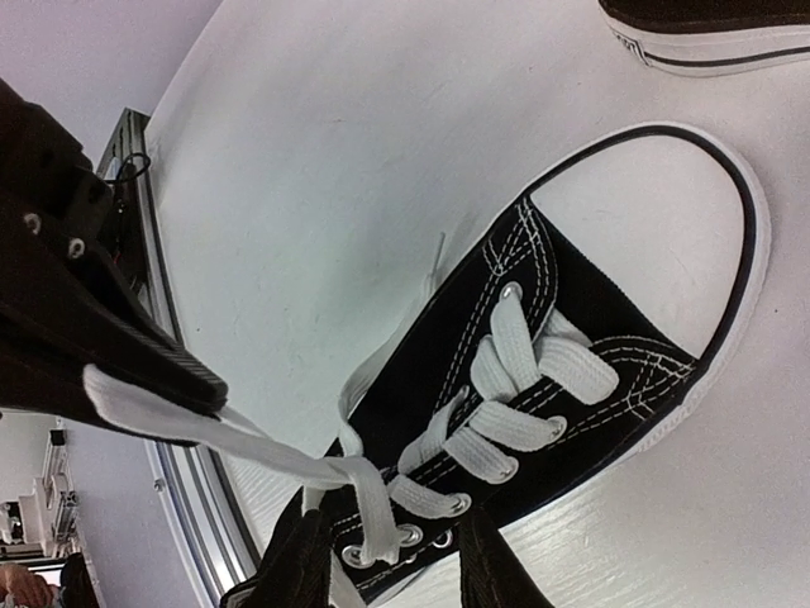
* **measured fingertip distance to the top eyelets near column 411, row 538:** 2 cm
